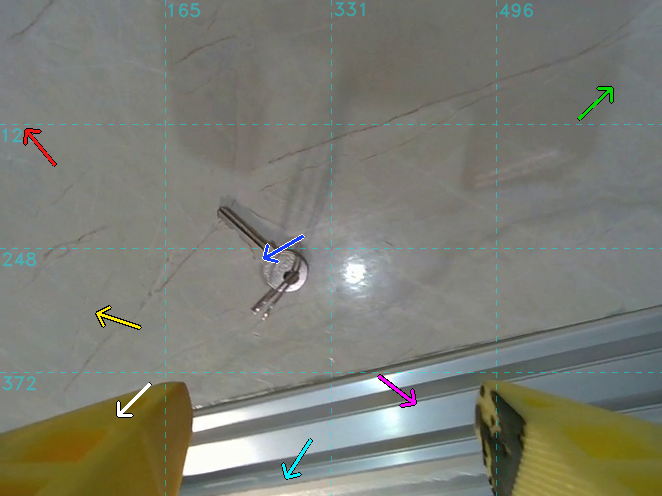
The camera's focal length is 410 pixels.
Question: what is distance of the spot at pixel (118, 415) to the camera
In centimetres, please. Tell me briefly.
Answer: Roughly 7.4 cm.

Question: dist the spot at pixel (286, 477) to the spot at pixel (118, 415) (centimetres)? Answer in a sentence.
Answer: I get 16.0 cm.

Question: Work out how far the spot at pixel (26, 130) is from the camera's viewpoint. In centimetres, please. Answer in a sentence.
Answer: The depth is 13.5 cm.

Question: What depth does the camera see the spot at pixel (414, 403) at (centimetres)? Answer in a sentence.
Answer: It's 17.5 cm away.

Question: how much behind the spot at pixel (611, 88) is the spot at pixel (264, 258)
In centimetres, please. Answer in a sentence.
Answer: It's 3.6 cm deeper.

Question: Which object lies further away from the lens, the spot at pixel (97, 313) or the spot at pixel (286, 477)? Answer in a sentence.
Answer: The spot at pixel (286, 477) is further away.

